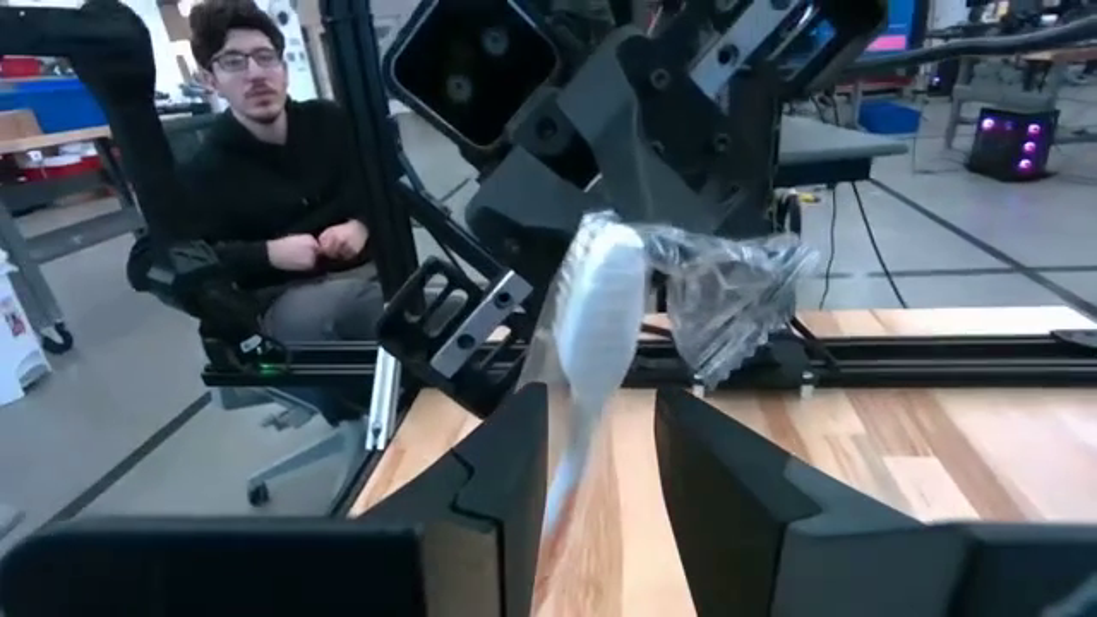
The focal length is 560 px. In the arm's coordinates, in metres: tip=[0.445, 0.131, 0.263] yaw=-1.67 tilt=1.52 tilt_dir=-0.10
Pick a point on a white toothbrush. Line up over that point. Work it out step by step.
White toothbrush: pixel (590, 326)
Going straight down, the gripper lands at: (603, 405)
Offset right in the picture ~ -0.001 m
Offset up in the picture ~ 0.002 m
Picture right, in the arm's axes = (cos(yaw), sin(yaw)) = (cos(-1.67), sin(-1.67)) = (-0.099, -0.995)
Picture up, in the arm's axes = (-sin(yaw), cos(yaw)) = (0.995, -0.099)
Move = offset right * picture right + offset up * picture up = -0.001 * (-0.099, -0.995) + 0.002 * (0.995, -0.099) = (0.002, 0.001) m
Target = tip + move = (0.445, 0.131) + (0.002, 0.001) = (0.447, 0.132) m
Distance to move = sqrt(0.002**2 + 0.001**2) = 0.002 m
Lined up before the move (within 0.02 m)? 0.002 < 0.02, so yes
